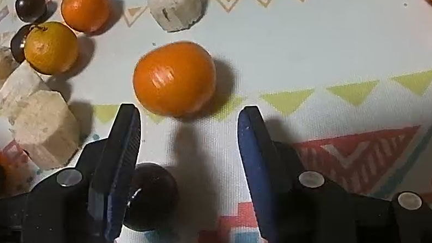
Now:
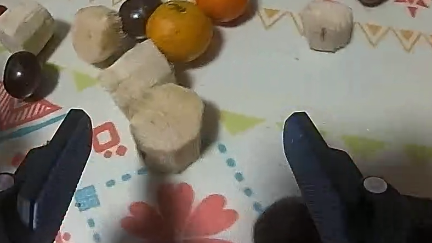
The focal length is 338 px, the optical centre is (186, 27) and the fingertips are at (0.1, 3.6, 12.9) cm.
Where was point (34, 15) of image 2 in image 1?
out of view
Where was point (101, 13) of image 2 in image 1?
out of view
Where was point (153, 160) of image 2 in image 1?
[36, 156]
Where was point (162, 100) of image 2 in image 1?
[33, 105]
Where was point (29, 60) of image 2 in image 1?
out of view
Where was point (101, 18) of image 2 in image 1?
out of view
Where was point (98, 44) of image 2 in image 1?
out of view
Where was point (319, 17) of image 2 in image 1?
[162, 1]
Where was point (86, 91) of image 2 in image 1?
out of view
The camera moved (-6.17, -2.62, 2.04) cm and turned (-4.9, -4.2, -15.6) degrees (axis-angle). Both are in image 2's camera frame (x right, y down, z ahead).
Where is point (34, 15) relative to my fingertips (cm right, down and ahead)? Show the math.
Same point in image 1: out of view, so can't triangulate
Depth by eye ~ 19.6 cm
Right of the camera ~ -9.5 cm
Down from the camera ~ -0.7 cm
From the fingertips = (right, down, depth) - fingertips = (-9.5, -0.7, 19.6) - (0.1, 3.6, 12.9) = (-9.6, -4.3, 6.7) cm
Between the fingers? no
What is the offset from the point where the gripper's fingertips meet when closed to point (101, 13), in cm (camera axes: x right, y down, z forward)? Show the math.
Same point in image 1: out of view, so can't triangulate
Depth by eye ~ 18.3 cm
Right of the camera = (x - centre x) * depth / focal length = (101 - 186) * 18.3 / 338 = -4.6 cm
Down from the camera = (y - centre y) * depth / focal length = (13 - 27) * 18.3 / 338 = -0.8 cm
From the fingertips = (right, down, depth) - fingertips = (-4.6, -0.8, 18.3) - (0.1, 3.6, 12.9) = (-4.7, -4.4, 5.4) cm
Between the fingers? no
